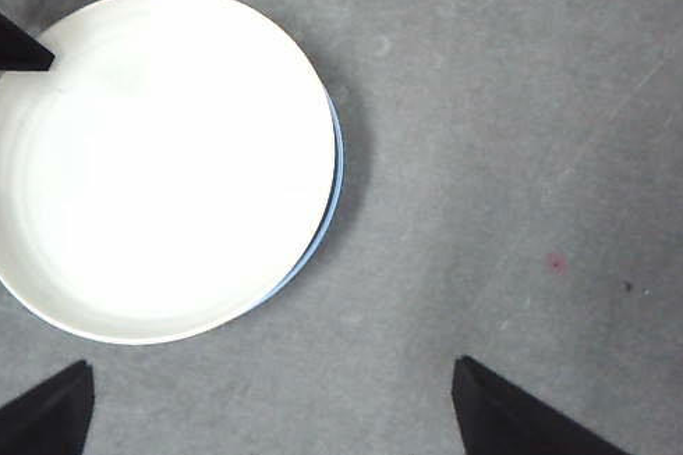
Am I, at my fingertips, closer than 4 inches to the white plate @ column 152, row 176?

nope

